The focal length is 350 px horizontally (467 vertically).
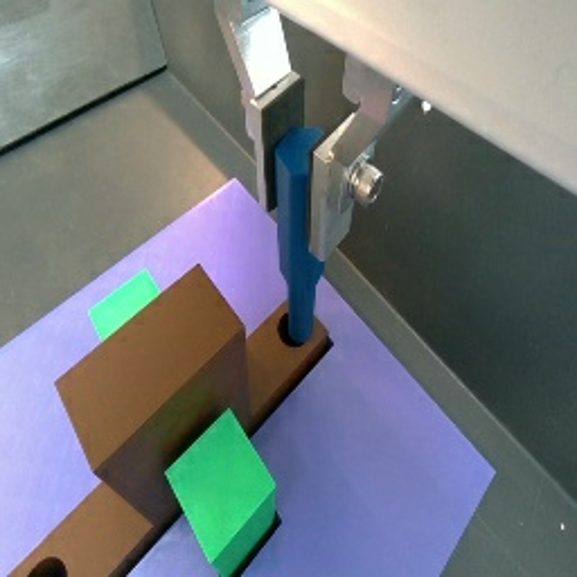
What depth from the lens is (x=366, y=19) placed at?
7.4cm

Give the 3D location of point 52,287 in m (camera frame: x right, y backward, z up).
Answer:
(-0.194, -0.295, 0.000)

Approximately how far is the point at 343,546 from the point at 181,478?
88 mm

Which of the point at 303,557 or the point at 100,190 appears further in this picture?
the point at 100,190

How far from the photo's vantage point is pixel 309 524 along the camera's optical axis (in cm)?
17.3

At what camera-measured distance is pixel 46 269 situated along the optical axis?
0.303 metres

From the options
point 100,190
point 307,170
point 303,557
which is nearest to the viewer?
point 307,170

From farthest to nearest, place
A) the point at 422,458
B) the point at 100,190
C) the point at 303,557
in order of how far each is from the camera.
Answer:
the point at 100,190 → the point at 422,458 → the point at 303,557

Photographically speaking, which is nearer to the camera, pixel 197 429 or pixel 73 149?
pixel 197 429

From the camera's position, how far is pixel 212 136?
391mm

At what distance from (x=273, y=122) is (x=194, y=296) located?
0.058m

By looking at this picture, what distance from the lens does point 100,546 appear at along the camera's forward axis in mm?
157

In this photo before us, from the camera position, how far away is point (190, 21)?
1.252 ft

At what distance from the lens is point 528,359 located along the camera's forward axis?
0.756 ft

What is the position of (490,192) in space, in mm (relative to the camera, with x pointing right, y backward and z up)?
(133, -222, 46)

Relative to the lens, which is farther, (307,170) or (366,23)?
(307,170)

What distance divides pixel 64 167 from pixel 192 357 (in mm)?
325

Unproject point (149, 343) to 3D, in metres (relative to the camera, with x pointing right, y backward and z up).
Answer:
(-0.048, -0.126, -0.015)

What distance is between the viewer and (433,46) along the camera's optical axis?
65 mm

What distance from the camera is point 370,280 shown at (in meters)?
0.305

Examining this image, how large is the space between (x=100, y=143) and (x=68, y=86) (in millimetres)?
67

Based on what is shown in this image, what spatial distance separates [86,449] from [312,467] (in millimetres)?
113

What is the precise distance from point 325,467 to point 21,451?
161mm
